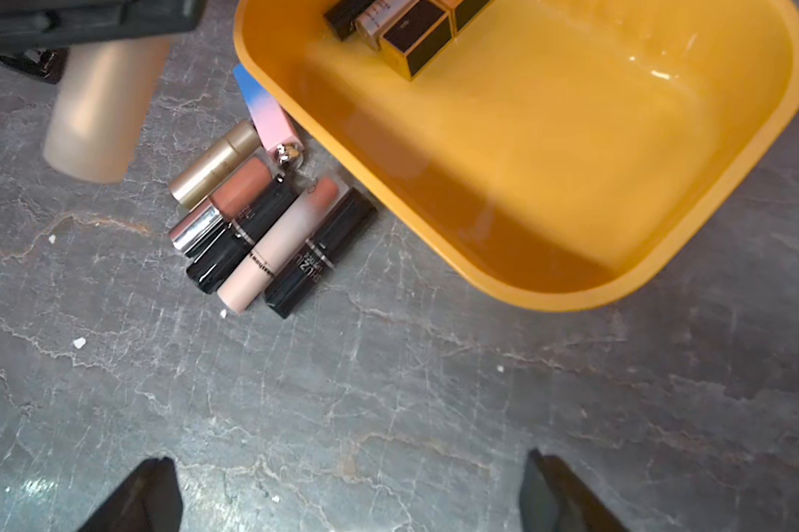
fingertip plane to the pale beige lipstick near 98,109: 5.4 centimetres
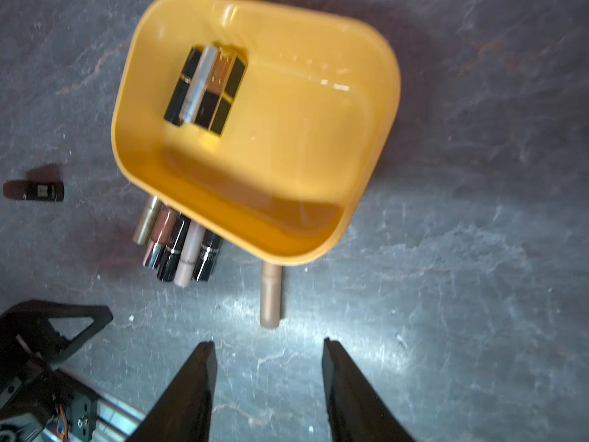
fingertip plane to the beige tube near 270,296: 12.2 centimetres
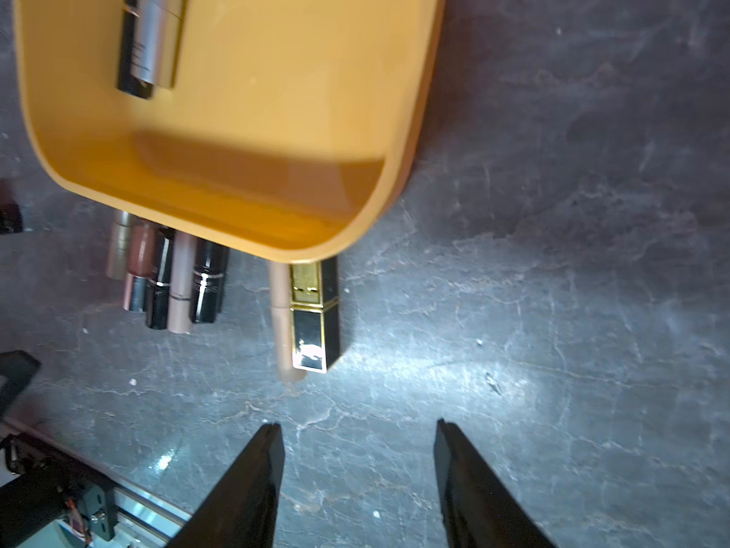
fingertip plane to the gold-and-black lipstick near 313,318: 9.0 centimetres
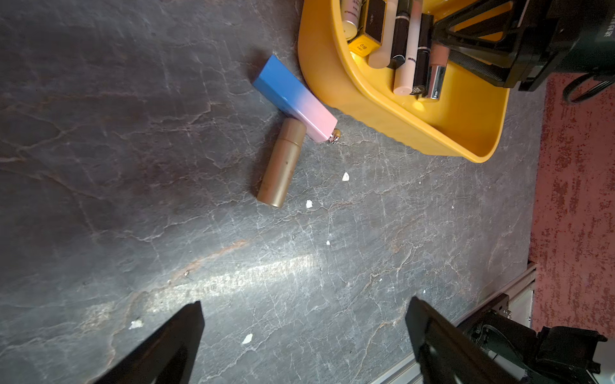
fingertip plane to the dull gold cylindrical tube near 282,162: 9.1 centimetres
